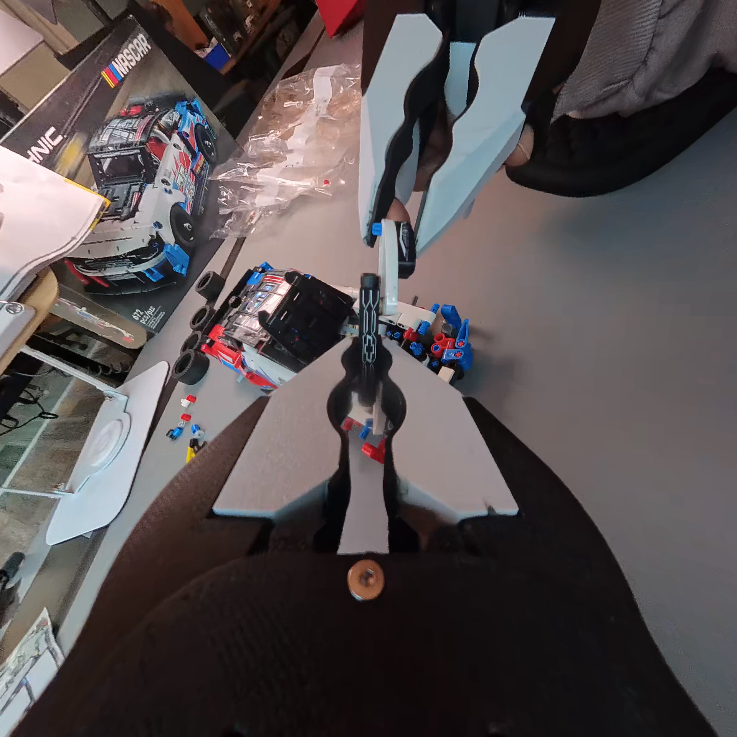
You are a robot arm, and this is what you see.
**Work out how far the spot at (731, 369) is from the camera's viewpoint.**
I'd say 14.6 cm.

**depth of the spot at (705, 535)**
I'd say 12.7 cm.

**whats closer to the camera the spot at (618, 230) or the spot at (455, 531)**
The spot at (455, 531).

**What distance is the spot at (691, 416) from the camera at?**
Somewhere near 14.6 cm.

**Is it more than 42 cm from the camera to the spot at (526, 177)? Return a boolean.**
false

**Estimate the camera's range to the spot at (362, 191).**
Depth: 13.3 cm.

